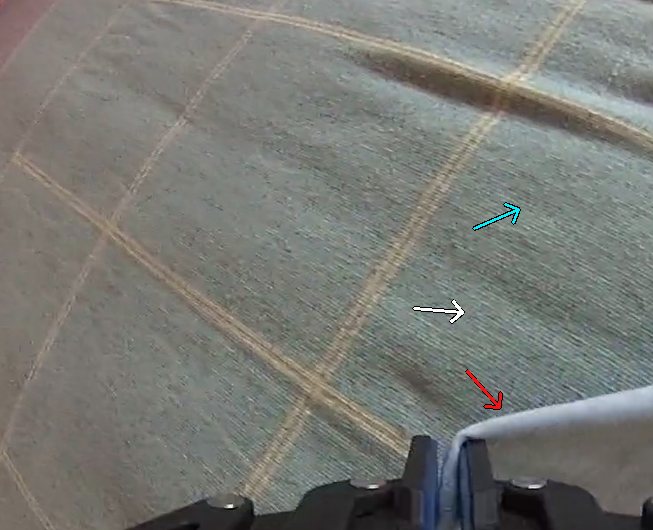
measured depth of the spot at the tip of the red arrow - 220mm
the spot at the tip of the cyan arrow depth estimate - 245mm
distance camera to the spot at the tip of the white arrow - 240mm
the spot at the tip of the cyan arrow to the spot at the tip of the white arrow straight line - 46mm
